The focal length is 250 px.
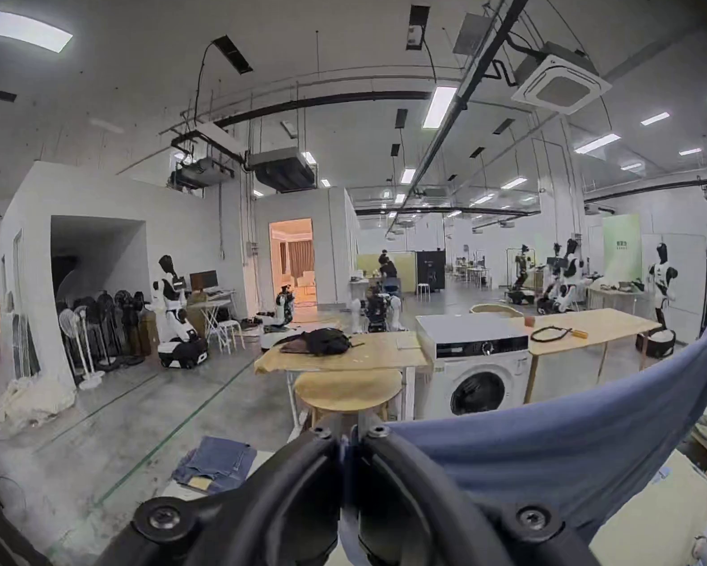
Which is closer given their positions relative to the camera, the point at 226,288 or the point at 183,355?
the point at 183,355

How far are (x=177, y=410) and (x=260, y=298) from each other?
4.536m

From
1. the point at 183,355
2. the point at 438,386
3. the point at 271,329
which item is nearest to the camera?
the point at 438,386

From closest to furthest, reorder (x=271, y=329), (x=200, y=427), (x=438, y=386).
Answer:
1. (x=438, y=386)
2. (x=200, y=427)
3. (x=271, y=329)

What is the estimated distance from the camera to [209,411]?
1.915 meters

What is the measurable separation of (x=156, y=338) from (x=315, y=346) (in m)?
3.946

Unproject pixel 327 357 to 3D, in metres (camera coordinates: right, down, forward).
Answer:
(-0.149, 0.429, 1.416)

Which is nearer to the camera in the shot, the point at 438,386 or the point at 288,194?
the point at 438,386

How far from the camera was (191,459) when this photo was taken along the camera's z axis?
25.27 inches

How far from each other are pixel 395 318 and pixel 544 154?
6.274 m

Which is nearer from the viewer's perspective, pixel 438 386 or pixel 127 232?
pixel 438 386

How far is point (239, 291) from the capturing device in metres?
5.533

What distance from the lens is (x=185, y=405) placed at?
197.7 centimetres

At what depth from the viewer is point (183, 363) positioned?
9.137ft

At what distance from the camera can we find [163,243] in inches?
155.31

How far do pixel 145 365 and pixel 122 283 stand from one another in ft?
6.387

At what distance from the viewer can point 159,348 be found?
2.759 metres

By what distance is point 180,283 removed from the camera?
9.718 ft

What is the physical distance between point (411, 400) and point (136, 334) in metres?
4.332

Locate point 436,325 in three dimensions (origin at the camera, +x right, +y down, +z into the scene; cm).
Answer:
(52.7, 26.2, 155.0)

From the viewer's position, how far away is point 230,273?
5515 mm

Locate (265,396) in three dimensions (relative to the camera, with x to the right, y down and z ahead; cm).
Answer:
(-88.0, 112.9, 228.5)

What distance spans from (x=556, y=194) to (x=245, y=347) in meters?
7.610
